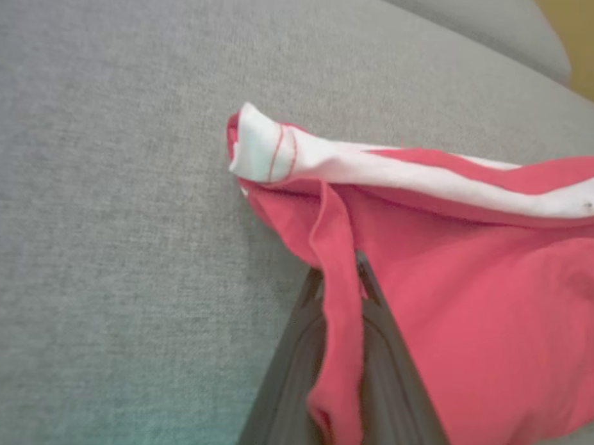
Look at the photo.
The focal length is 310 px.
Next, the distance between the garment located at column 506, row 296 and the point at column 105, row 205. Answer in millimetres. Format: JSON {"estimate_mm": 155}
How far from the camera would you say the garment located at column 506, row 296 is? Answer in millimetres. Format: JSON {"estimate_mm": 119}
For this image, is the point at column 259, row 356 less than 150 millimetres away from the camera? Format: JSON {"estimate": true}
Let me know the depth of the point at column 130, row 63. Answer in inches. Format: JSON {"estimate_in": 5.6}
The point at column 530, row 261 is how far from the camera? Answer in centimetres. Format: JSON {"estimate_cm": 13.0}
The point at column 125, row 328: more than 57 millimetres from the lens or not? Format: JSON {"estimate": true}
